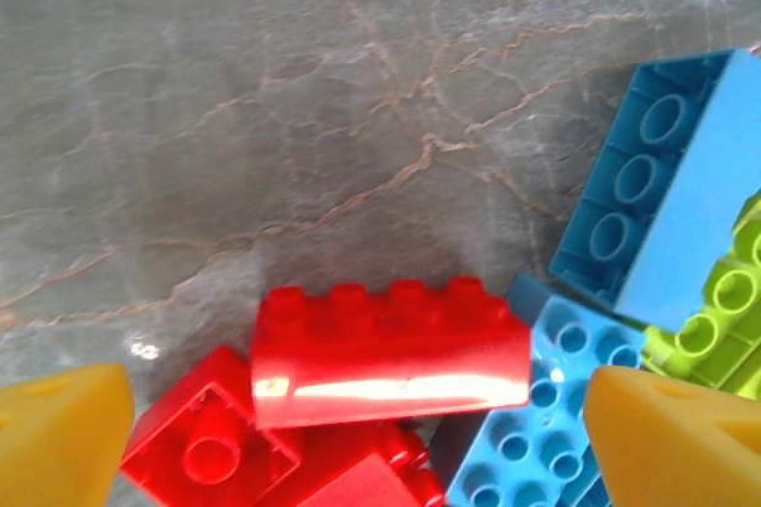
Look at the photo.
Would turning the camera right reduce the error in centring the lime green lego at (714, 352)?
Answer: yes
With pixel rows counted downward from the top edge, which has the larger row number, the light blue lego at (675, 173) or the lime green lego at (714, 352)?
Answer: the lime green lego
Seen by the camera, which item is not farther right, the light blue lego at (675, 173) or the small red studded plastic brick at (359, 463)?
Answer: the small red studded plastic brick
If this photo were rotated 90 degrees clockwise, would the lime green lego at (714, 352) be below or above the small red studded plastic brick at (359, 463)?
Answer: below
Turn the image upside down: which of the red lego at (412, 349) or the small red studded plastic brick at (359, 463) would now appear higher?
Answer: the small red studded plastic brick
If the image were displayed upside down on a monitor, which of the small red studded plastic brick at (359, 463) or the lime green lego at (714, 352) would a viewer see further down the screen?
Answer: the lime green lego
